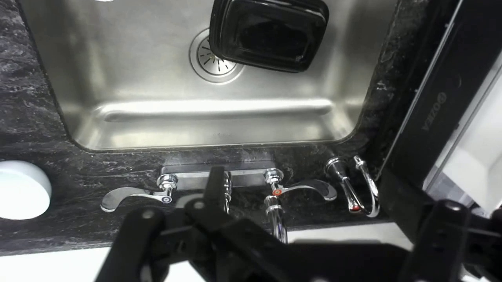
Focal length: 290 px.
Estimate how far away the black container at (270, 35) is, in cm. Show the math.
Real span ≈ 20.7 cm
Edge pixels: (208, 36), (323, 36)
Apparent span = 323 - 208 = 115 px
Distance from the camera = focal length * real span / apparent span = 290 * 20.7 / 115 = 52.2 cm
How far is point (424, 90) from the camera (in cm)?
45.7
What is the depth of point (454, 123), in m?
0.407
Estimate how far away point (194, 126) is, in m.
0.607
